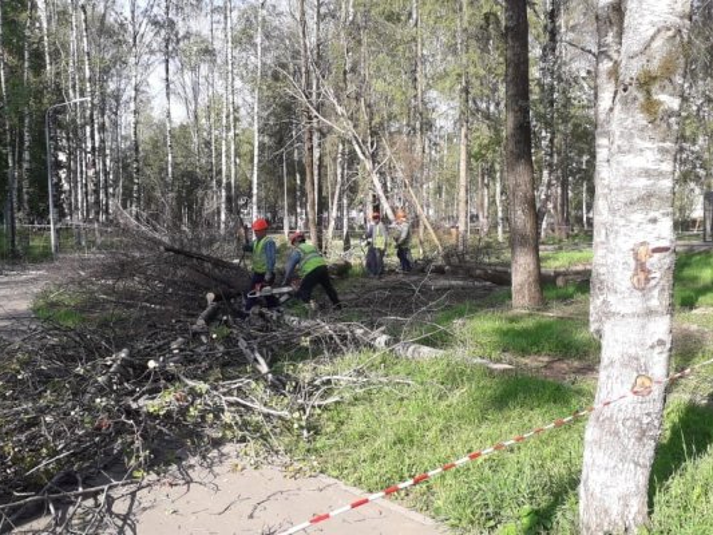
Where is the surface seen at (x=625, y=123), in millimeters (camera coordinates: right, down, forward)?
(1355, -725, 3201)

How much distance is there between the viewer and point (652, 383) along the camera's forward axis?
317 cm

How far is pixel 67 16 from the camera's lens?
34.9 m

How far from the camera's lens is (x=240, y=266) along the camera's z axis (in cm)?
1136

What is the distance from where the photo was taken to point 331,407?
19.6ft

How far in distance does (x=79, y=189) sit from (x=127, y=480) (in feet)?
116

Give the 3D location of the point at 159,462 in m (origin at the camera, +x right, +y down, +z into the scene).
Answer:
(-1.57, 1.55, 5.17)

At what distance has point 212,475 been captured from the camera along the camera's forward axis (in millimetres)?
4939

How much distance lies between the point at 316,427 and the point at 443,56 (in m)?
22.1

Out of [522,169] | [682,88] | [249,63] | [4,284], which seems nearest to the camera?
[682,88]

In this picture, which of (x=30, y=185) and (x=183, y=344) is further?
(x=30, y=185)

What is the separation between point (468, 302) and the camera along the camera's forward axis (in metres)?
10.9

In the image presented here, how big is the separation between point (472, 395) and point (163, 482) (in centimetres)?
265

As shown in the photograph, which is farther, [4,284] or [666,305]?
[4,284]

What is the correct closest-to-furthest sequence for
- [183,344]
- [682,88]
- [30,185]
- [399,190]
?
1. [682,88]
2. [183,344]
3. [399,190]
4. [30,185]

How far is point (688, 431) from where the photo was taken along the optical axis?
456 cm

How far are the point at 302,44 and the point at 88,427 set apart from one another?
55.7 ft

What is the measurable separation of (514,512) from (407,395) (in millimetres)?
2264

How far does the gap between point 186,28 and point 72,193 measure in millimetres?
11851

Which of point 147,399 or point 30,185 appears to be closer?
point 147,399

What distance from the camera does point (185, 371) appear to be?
20.9 ft

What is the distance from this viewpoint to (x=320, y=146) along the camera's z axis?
2411cm

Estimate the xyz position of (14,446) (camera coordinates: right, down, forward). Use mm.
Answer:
(-2488, 1299, 4744)
